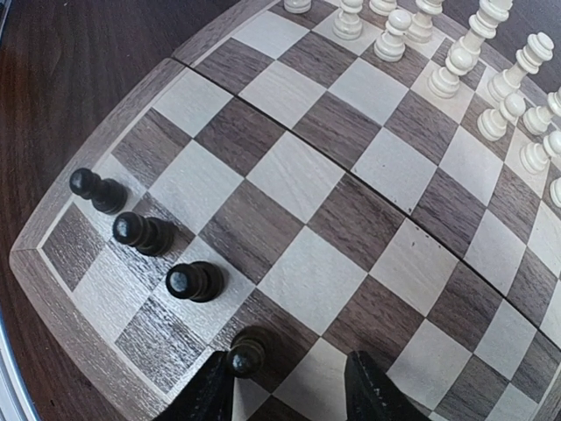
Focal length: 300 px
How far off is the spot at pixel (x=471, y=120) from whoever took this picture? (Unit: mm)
127
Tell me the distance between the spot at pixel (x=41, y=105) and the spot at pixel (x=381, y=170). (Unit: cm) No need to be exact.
24
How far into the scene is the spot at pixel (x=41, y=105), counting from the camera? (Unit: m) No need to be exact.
0.16
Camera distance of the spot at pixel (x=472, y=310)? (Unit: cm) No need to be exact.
10
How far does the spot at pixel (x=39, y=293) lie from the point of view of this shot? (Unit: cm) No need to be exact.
11
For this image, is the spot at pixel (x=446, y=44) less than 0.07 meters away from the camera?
no
